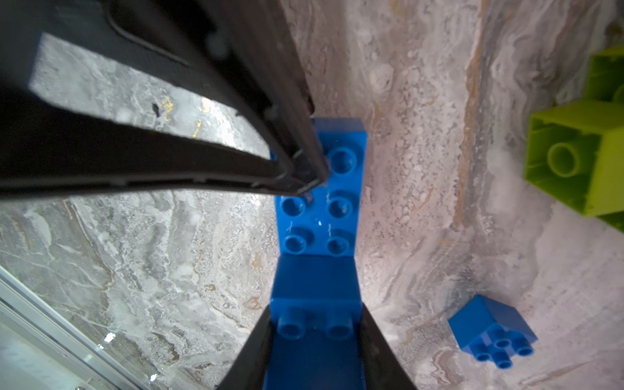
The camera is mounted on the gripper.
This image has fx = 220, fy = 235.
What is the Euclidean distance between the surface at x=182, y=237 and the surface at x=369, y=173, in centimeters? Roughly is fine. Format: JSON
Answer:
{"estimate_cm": 13}
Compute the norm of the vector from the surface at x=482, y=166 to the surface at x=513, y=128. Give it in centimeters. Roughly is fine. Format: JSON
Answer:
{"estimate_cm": 2}
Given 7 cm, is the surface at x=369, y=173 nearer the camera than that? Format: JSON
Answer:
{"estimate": false}
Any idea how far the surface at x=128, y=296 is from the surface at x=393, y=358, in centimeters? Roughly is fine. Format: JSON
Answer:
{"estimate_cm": 21}
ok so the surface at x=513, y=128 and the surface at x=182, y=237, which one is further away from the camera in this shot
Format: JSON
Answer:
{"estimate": "surface at x=182, y=237"}
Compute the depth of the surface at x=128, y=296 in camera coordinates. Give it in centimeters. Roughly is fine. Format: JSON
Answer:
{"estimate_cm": 18}
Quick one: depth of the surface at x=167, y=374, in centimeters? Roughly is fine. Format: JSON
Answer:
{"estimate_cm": 24}
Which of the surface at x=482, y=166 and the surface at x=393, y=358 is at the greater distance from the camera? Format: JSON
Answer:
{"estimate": "surface at x=482, y=166"}
